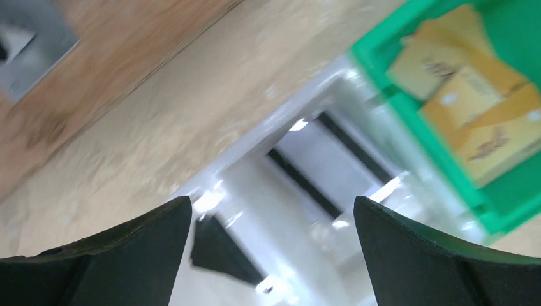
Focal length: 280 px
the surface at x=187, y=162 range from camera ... 27.4 centimetres
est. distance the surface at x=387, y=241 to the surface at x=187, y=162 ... 21.5 centimetres
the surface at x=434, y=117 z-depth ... 22.4 centimetres
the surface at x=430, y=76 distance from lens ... 22.2 centimetres
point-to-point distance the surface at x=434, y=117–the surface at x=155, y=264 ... 22.5 centimetres
